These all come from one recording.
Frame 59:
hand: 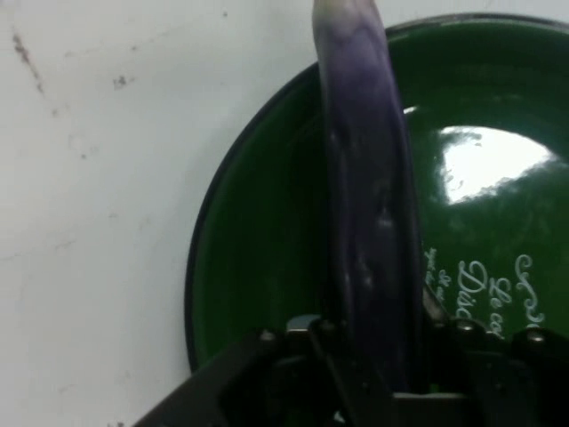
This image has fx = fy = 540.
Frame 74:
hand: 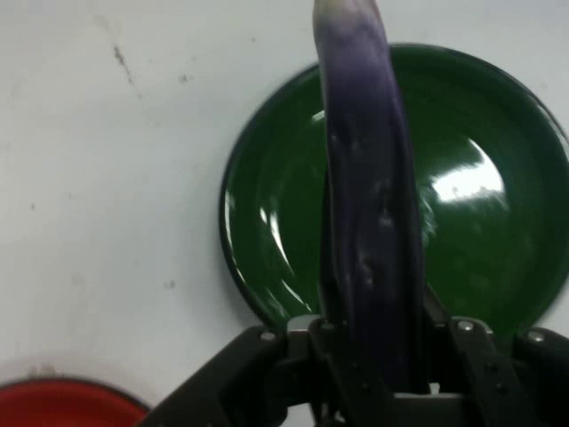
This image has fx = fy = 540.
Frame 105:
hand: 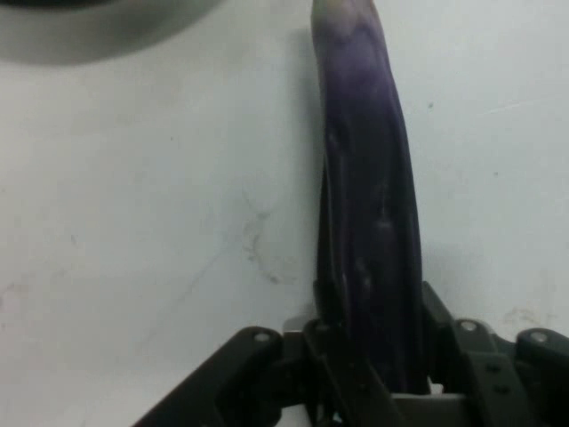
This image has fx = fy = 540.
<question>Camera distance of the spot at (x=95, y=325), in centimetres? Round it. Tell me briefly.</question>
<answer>Approximately 23cm.</answer>
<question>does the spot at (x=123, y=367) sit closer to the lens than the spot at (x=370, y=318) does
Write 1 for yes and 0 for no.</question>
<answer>0</answer>
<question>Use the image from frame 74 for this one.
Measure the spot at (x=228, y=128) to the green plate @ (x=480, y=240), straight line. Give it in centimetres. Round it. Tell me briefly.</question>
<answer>About 19cm apart.</answer>
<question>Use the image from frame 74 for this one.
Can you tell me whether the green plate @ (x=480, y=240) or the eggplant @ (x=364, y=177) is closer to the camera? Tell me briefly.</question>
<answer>The eggplant, I think.</answer>
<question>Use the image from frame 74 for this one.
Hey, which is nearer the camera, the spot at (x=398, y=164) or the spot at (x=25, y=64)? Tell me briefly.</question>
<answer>Going with the spot at (x=398, y=164).</answer>
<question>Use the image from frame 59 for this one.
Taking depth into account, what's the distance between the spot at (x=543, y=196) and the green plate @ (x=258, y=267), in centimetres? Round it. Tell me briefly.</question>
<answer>Estimated: 13cm.</answer>
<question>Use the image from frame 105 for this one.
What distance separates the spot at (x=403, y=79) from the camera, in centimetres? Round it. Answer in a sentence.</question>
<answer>It's 22cm away.</answer>
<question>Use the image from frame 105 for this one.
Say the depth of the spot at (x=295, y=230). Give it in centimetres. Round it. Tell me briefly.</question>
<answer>Roughly 22cm.</answer>
